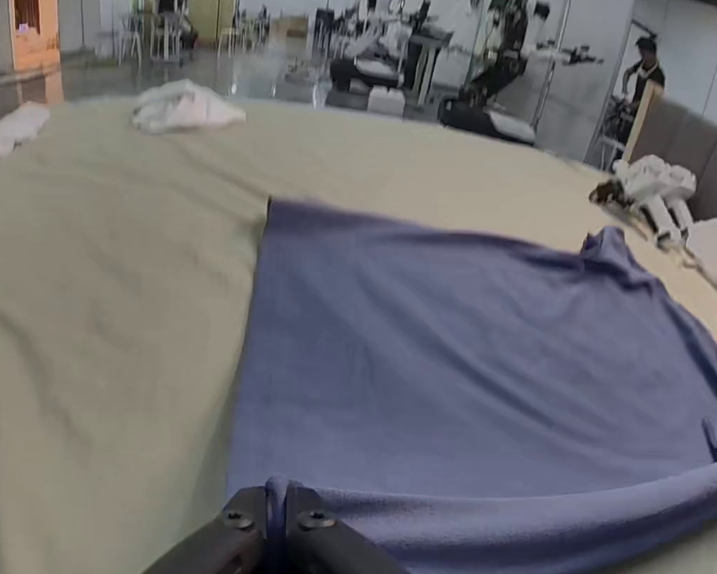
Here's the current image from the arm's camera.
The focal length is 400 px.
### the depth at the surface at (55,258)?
It's 0.32 m away.

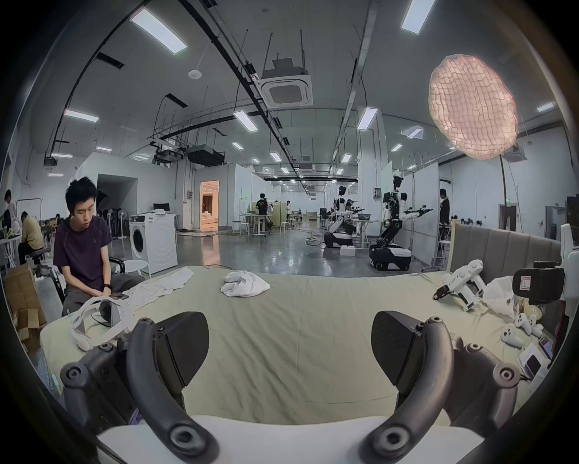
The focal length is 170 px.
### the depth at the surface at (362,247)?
It's 3.72 m away.

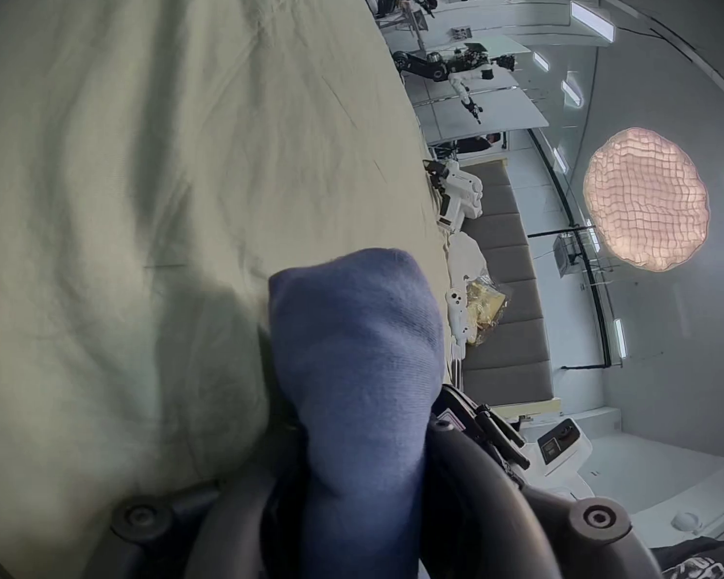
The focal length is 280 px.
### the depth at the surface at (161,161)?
It's 0.06 m away.

